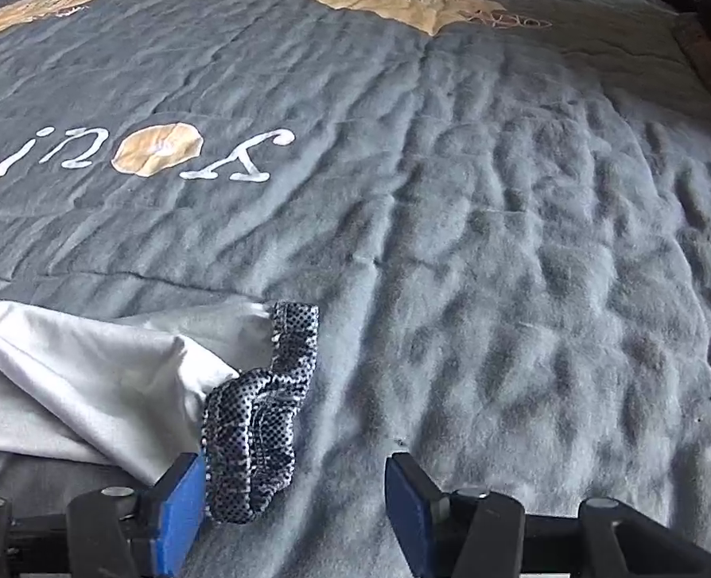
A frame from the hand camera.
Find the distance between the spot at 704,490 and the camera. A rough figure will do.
179 millimetres.
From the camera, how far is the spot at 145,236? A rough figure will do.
289 millimetres.
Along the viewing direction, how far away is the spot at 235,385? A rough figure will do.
169 millimetres.
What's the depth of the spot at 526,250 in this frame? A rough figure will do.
280 millimetres.
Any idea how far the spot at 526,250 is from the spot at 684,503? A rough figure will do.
142 millimetres.
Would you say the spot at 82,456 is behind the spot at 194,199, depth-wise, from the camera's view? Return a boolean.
False
